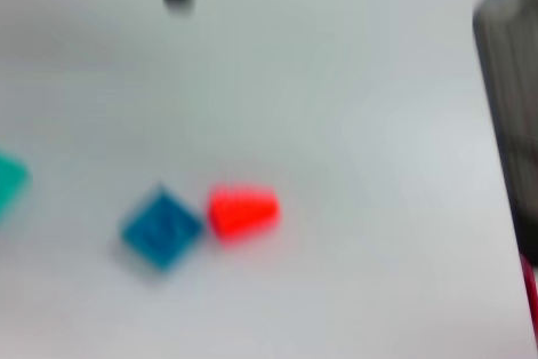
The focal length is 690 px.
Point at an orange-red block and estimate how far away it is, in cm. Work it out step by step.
Pixel: (241, 210)
Edge pixels: (209, 213), (279, 213)
Size in the image = 279 - 209 = 70 px
True size: about 3.4 cm
Depth = focal length * true size / size in the image = 690 * 3.4 / 70 = 33.5 cm
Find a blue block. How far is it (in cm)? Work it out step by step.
Pixel: (165, 230)
Edge pixels: (142, 255), (184, 208)
Size in the image = sqrt((184 - 142)^2 + (255 - 208)^2) = 63 px
True size: about 3.0 cm
Depth = focal length * true size / size in the image = 690 * 3.0 / 63 = 32.9 cm
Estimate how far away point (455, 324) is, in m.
0.329
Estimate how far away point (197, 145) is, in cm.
36.8
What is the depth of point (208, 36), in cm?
40.7
